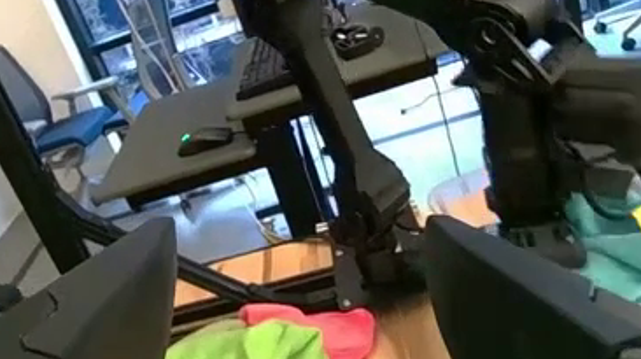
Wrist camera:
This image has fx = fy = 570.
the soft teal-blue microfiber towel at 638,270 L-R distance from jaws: right by 28.6 cm
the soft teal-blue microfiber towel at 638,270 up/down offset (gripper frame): down by 19.0 cm
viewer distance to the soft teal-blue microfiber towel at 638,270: 43.3 cm
